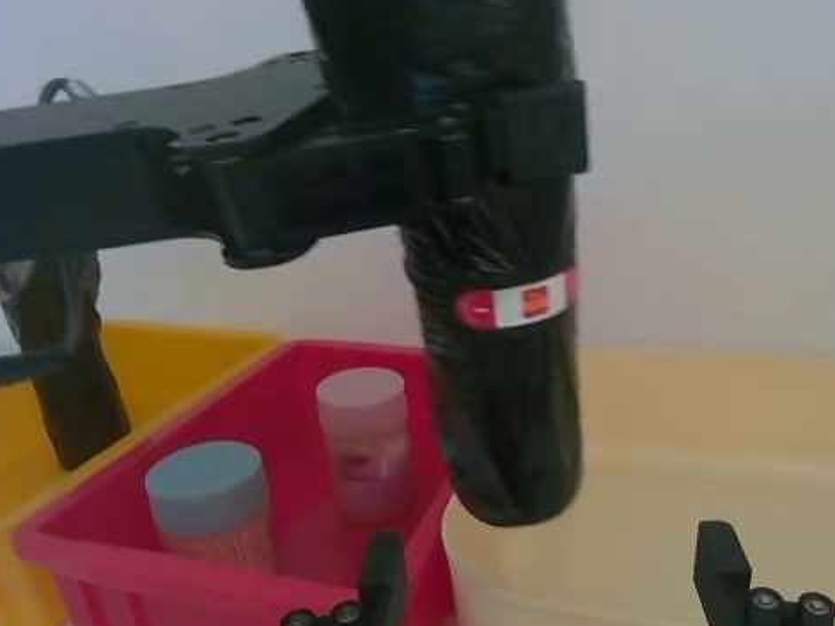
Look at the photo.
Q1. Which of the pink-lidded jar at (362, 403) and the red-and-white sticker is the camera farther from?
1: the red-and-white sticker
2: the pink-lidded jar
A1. 2: the pink-lidded jar

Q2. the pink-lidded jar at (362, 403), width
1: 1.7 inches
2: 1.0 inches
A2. 1: 1.7 inches

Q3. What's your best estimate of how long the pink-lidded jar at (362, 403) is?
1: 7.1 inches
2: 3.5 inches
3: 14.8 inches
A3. 2: 3.5 inches

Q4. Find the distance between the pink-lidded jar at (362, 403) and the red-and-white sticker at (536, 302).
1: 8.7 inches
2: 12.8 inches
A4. 1: 8.7 inches

